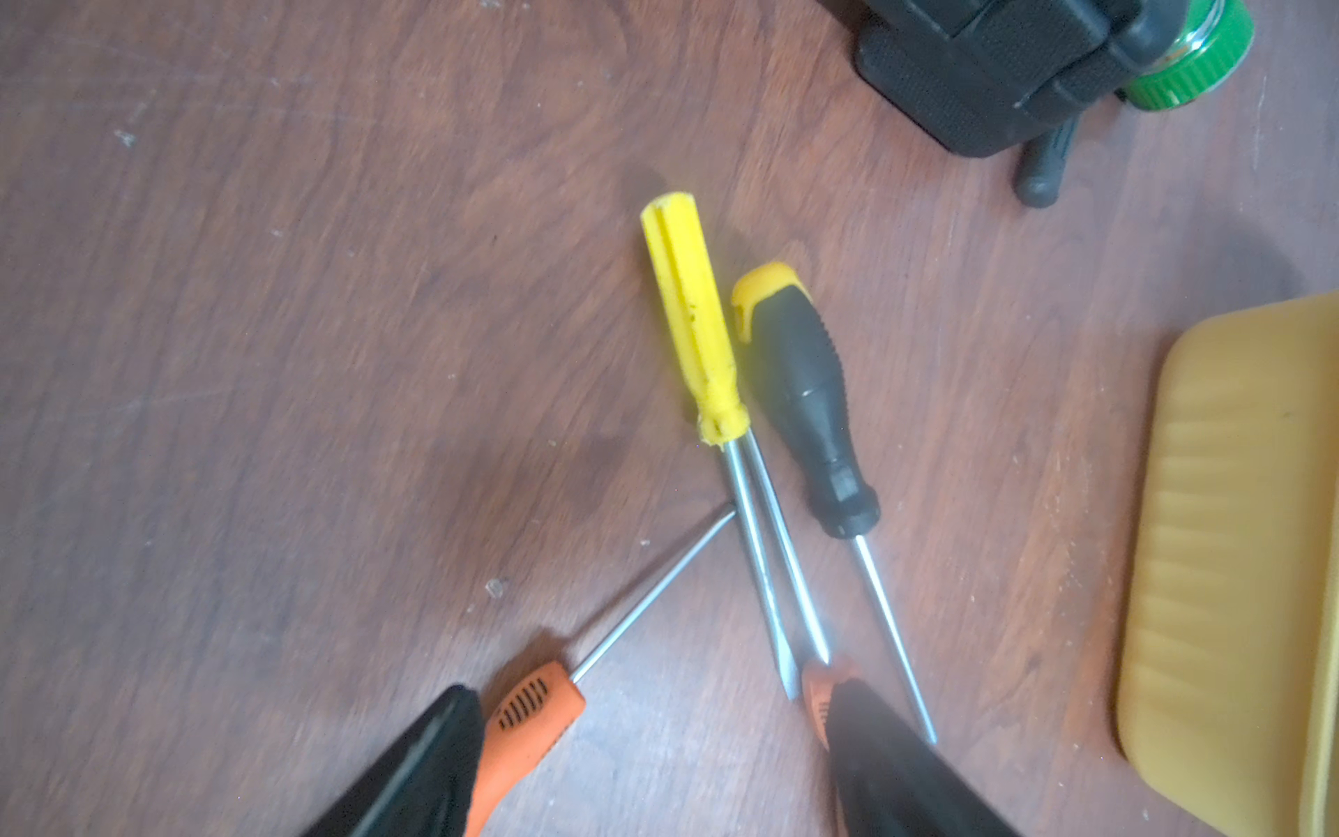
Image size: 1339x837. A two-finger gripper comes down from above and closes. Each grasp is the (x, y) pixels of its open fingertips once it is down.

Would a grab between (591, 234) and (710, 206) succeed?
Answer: Yes

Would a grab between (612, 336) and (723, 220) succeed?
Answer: Yes

